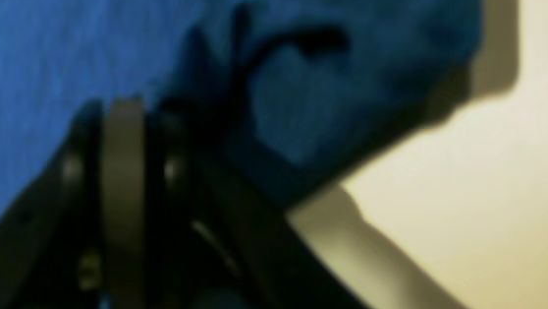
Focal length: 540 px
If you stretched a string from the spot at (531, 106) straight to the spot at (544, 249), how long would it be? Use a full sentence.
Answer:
The segment joining the spot at (531, 106) and the spot at (544, 249) has a length of 2.3 centimeters.
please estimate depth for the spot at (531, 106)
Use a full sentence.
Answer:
In this image, the depth of the spot at (531, 106) is roughly 9.8 centimeters.
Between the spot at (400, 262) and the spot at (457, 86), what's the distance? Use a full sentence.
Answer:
The distance of the spot at (400, 262) from the spot at (457, 86) is about 3.3 centimeters.
